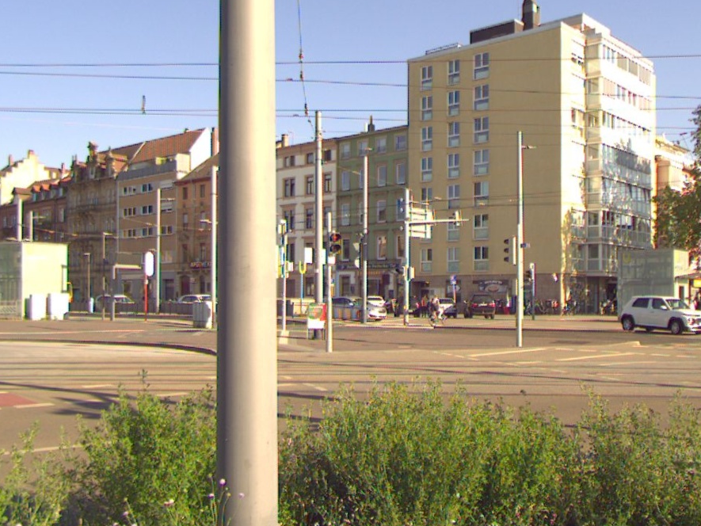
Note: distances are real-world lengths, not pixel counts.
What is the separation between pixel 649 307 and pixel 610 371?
2083cm

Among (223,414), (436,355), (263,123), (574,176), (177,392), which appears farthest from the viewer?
(574,176)

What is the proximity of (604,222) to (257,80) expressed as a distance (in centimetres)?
6695

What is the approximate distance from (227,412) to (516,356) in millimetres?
9670

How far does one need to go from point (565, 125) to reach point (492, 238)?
35.3 ft

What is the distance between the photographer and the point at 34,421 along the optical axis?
9.13m

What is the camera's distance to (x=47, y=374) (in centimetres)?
1398

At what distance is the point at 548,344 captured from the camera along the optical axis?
2141cm

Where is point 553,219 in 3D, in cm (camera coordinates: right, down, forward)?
(1645, -337, 6311)

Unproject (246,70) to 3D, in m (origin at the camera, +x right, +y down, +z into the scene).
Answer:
(-0.47, -0.83, 3.56)

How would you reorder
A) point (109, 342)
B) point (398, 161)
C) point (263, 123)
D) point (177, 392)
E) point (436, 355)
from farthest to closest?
1. point (398, 161)
2. point (109, 342)
3. point (436, 355)
4. point (177, 392)
5. point (263, 123)

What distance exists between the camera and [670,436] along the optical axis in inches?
334

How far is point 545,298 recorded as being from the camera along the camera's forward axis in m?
62.3

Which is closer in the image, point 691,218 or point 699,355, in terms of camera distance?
point 699,355

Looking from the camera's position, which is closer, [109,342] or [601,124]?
[109,342]

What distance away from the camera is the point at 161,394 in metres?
4.99

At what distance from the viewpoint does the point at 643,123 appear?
242ft

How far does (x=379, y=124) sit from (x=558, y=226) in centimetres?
2091

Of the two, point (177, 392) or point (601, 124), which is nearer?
point (177, 392)

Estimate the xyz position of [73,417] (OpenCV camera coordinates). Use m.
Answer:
(-3.33, 1.78, 9.35)

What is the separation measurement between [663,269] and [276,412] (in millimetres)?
41108

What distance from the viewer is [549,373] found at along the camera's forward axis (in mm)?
14269

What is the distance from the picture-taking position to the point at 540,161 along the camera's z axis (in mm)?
63995
